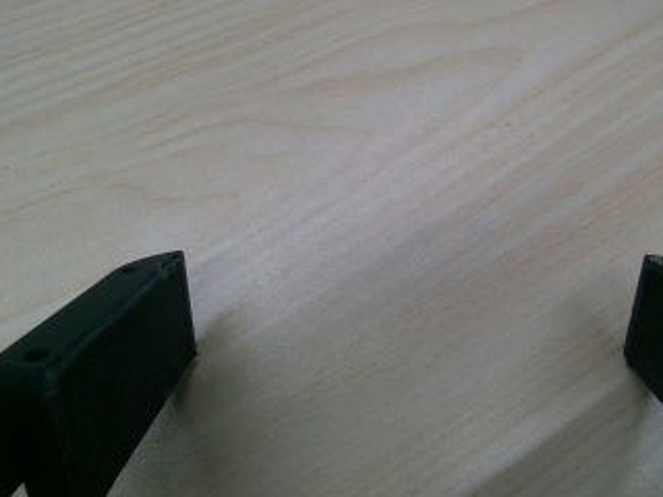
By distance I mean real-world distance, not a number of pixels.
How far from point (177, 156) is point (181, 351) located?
60mm

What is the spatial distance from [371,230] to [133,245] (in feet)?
0.190

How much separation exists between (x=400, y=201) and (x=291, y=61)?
0.060 metres

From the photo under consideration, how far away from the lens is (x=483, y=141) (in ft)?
0.390

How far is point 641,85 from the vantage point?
0.404 ft

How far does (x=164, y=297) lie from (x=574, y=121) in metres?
0.113

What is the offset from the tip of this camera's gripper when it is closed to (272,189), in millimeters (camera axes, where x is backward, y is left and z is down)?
(-5, 34, -23)

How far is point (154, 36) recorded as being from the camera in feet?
0.484

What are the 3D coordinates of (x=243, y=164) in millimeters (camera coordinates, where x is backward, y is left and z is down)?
(-122, 23, -22)

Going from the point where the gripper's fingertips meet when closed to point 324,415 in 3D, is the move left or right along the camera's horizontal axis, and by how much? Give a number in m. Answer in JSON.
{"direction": "left", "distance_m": 0.021}

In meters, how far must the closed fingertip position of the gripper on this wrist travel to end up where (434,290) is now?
0.012

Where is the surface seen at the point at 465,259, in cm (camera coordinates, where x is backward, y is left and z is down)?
(-10.4, -3.2, 0.3)

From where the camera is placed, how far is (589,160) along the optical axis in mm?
113

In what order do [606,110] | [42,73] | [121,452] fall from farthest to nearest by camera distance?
[42,73], [606,110], [121,452]

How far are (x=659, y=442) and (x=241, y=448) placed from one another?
8.3 cm

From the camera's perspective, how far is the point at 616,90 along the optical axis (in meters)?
0.123

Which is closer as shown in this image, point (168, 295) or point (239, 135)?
point (168, 295)

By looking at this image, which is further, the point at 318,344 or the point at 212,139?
the point at 212,139

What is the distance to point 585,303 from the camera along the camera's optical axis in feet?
0.318

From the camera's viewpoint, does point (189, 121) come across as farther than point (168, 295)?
Yes

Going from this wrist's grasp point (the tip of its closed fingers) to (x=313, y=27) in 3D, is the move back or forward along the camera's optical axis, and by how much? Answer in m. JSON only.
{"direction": "forward", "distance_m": 0.031}

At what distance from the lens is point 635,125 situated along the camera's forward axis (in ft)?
0.385

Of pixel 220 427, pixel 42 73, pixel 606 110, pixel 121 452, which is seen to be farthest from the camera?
pixel 42 73

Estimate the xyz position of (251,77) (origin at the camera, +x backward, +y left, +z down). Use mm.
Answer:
(-136, 23, -51)

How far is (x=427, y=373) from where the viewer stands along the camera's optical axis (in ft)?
0.306

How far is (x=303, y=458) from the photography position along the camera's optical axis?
0.089m

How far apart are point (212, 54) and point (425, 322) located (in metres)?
0.104
